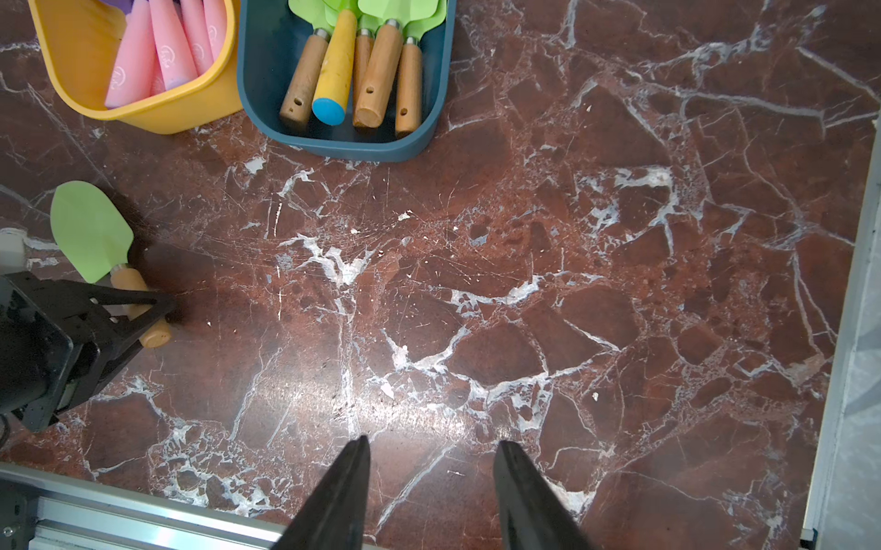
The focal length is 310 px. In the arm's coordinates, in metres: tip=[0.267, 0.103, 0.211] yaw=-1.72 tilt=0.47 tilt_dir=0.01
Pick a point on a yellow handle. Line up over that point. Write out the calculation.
Yellow handle: pixel (126, 279)
Spot straight below the gripper: (449, 331)
Gap right in the picture ~ -0.314 m
Gap up in the picture ~ 0.046 m
Picture right, in the arm's axes = (cos(yaw), sin(yaw)) = (cos(-1.72), sin(-1.72)) = (-0.149, -0.989)
Picture up, in the arm's axes = (-sin(yaw), cos(yaw)) = (0.989, -0.149)
Move = gap right * picture right + gap up * picture up = -0.314 * (-0.149, -0.989) + 0.046 * (0.989, -0.149) = (0.092, 0.304) m
Goal = tip + move = (0.267, 0.103) + (0.092, 0.304) = (0.359, 0.407) m
Distance to move = sqrt(0.092**2 + 0.304**2) = 0.318 m
Lined up before the move (within 0.02 m)? 0.318 >= 0.02, so no
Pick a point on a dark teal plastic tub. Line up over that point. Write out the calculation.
Dark teal plastic tub: pixel (273, 33)
Spot straight below the gripper: (449, 331)
Gap right in the picture ~ -0.155 m
Gap up in the picture ~ 0.249 m
Picture right, in the arm's axes = (cos(yaw), sin(yaw)) = (cos(-1.72), sin(-1.72)) = (-0.149, -0.989)
Picture up, in the arm's axes = (-sin(yaw), cos(yaw)) = (0.989, -0.149)
Move = gap right * picture right + gap up * picture up = -0.155 * (-0.149, -0.989) + 0.249 * (0.989, -0.149) = (0.269, 0.116) m
Goal = tip + move = (0.267, 0.103) + (0.269, 0.116) = (0.536, 0.219) m
Distance to move = sqrt(0.269**2 + 0.116**2) = 0.293 m
Lined up before the move (within 0.02 m)? 0.293 >= 0.02, so no
